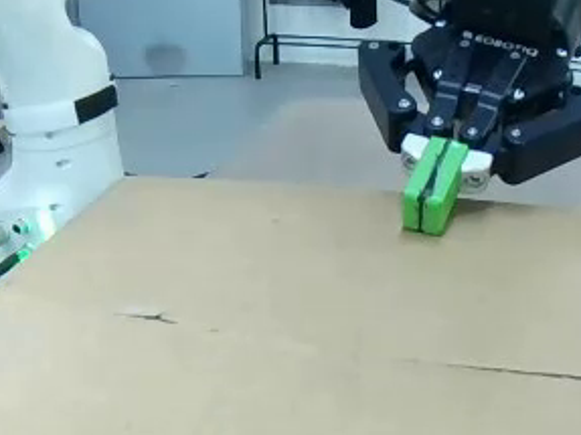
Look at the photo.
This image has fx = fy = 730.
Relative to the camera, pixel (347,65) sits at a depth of 4.14 meters.
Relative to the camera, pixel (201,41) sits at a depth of 4.05 meters.
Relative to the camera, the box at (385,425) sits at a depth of 0.20 meters.
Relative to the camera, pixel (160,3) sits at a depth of 4.00 meters.
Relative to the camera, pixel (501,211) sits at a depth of 0.32 meters.
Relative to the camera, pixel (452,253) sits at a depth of 0.28 meters.
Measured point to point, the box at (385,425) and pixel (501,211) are 0.15 meters apart.
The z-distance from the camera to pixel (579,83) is 3.77 meters.
